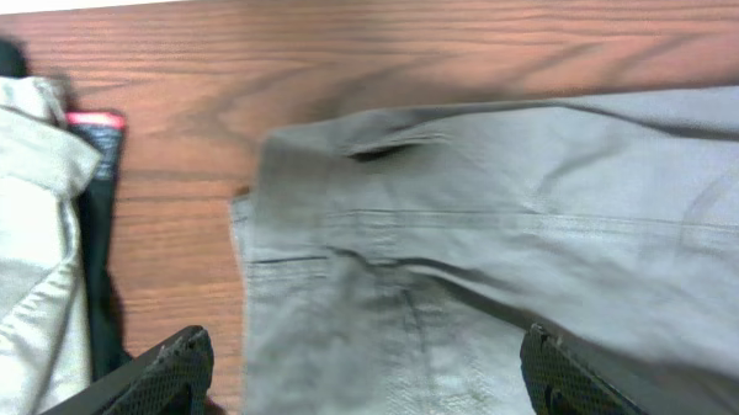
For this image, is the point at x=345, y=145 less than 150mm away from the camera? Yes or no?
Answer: No
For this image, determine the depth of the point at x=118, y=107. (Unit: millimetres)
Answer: Approximately 278mm
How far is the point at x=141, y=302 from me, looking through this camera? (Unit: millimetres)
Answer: Approximately 254mm
